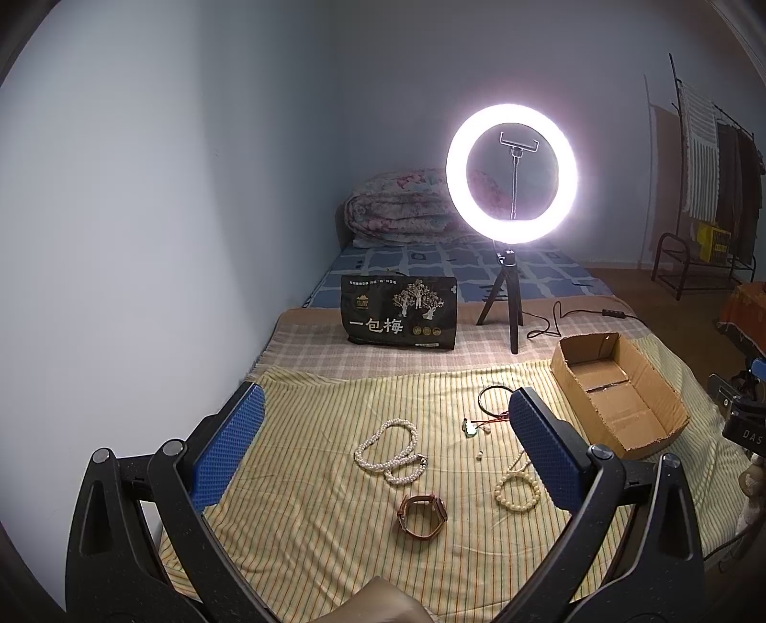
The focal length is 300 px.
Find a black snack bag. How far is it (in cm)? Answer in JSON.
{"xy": [384, 310], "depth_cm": 59.6}
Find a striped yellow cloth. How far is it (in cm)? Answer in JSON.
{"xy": [307, 524], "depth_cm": 27.9}
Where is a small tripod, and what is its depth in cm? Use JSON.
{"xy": [509, 271], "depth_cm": 55.0}
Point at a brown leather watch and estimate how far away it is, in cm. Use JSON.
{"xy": [437, 504], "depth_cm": 28.3}
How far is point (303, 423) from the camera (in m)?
0.43
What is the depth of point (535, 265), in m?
1.02
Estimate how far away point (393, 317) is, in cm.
59.3
